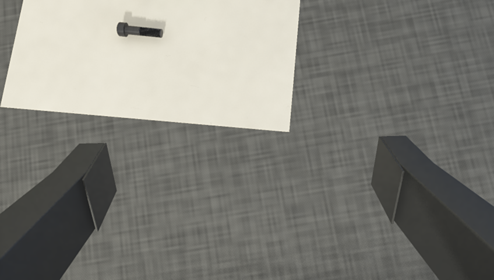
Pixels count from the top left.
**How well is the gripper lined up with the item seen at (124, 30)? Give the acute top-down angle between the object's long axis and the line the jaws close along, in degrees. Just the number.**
9

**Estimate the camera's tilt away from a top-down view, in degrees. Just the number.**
11

